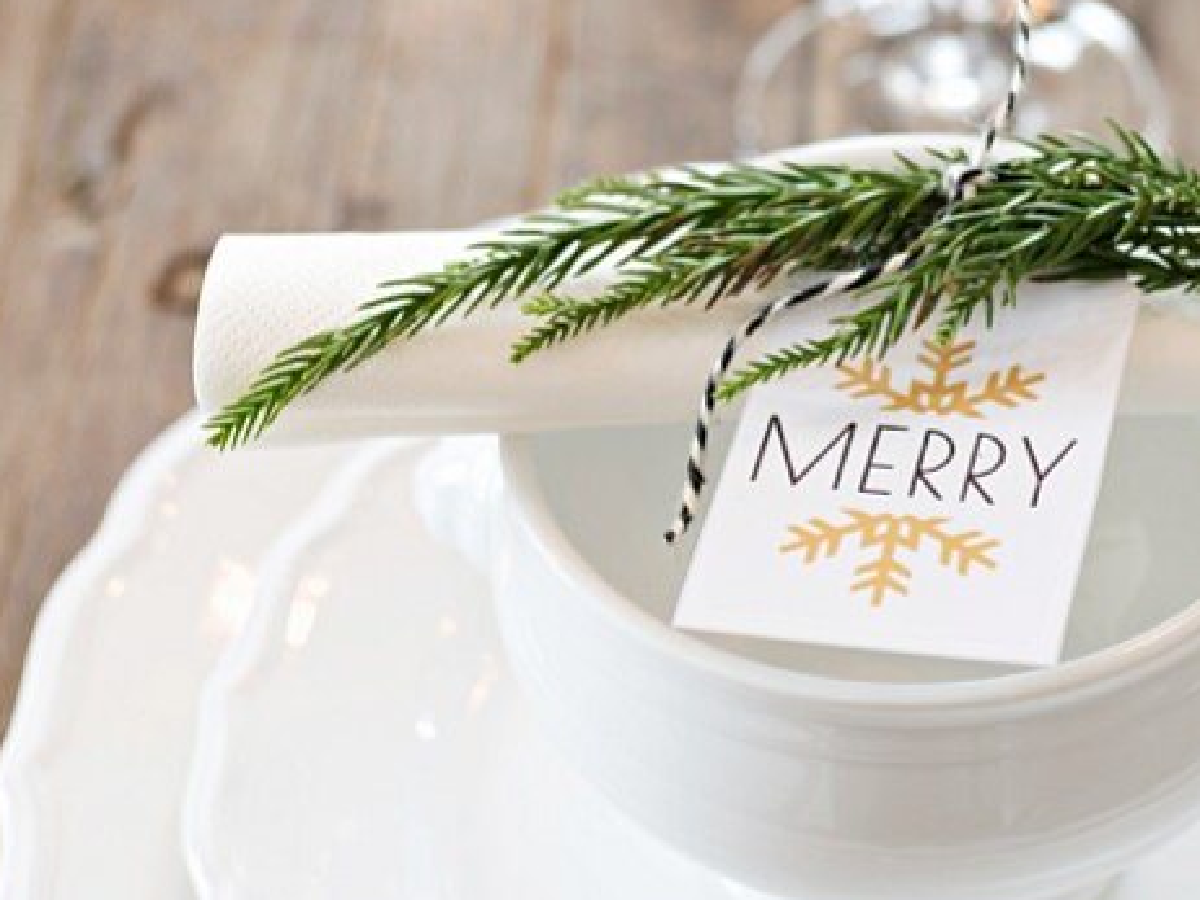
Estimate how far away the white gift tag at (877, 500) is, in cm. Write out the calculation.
Edges: (677, 625), (1135, 300)
Actual size ≈ 8.9 cm
Apparent size = √((1135 - 677)² + (625 - 300)²) = 562 px
Focal length ≈ 3050 px
Distance from the camera = focal length × actual size / apparent size = 3050 × 8.9 / 562 = 48.3 cm
